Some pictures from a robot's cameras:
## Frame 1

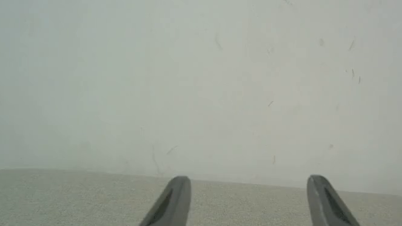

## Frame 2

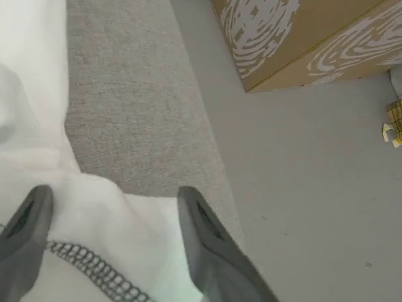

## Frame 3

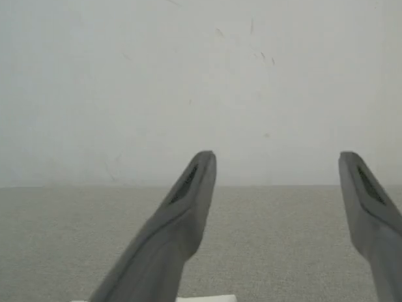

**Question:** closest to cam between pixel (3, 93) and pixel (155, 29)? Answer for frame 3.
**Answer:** Should be pixel (155, 29).

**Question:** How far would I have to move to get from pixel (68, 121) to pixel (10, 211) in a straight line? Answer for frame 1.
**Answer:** 27 centimeters or so.

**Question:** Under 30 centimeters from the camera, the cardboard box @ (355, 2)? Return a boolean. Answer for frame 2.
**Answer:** false

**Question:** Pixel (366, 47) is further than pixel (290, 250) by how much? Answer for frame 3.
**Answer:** Approximately 14 centimeters.

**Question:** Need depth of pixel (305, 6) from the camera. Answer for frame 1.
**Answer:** I'd estimate 55 centimeters.

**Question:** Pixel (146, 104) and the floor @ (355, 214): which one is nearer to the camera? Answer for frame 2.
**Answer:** Pixel (146, 104).

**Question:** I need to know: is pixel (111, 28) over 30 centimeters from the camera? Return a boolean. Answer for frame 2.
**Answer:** false

